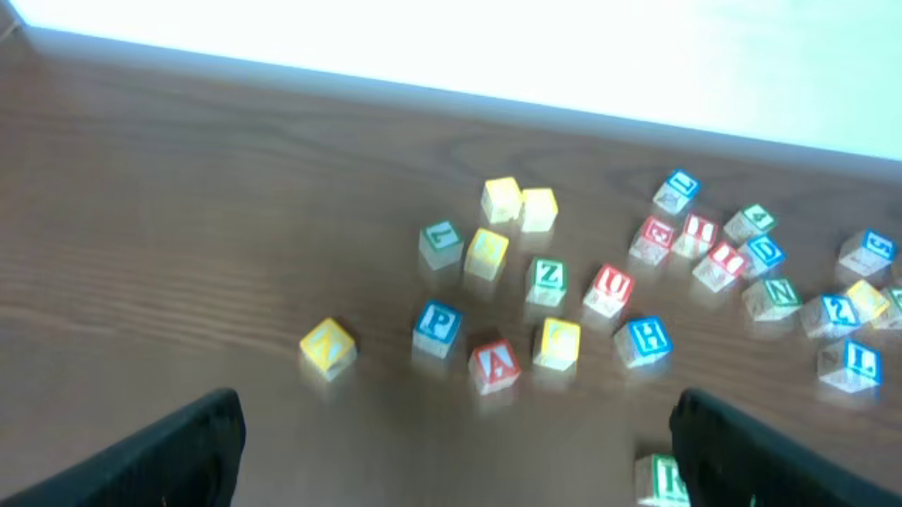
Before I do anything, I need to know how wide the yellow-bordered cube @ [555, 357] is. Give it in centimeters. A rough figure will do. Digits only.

3

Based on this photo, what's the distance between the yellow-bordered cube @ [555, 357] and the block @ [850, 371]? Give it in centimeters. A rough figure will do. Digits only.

25

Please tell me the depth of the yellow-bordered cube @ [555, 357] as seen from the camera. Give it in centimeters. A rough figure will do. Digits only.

36

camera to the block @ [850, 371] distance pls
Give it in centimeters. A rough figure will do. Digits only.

38

